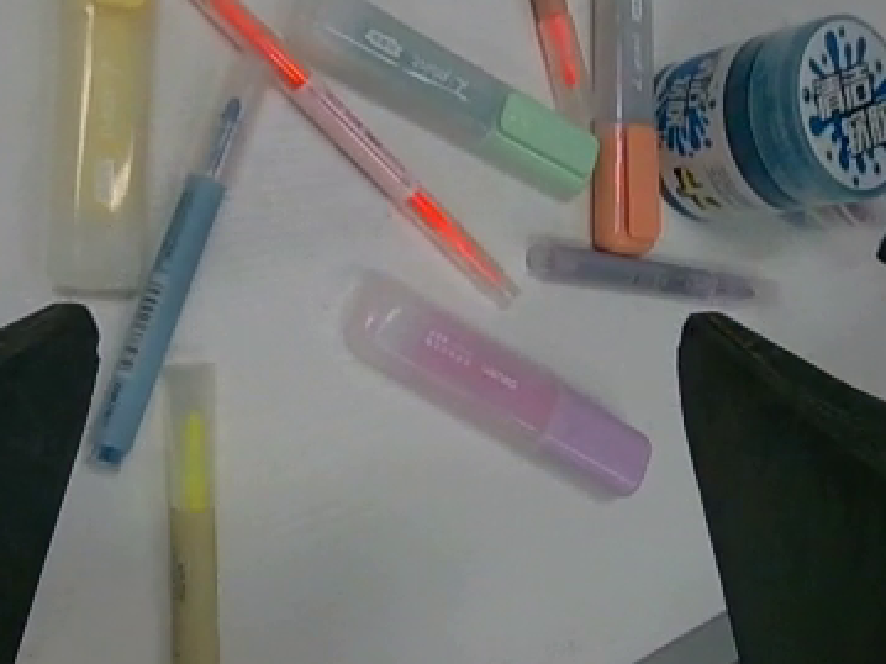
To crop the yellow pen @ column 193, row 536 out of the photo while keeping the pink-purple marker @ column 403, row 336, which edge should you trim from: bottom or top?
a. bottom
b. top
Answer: a
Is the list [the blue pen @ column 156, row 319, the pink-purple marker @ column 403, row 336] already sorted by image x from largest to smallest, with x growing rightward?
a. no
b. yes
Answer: a
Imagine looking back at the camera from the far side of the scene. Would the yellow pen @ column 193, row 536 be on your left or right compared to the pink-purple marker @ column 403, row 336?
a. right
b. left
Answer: a
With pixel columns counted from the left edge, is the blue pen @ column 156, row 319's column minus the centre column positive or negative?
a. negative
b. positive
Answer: a
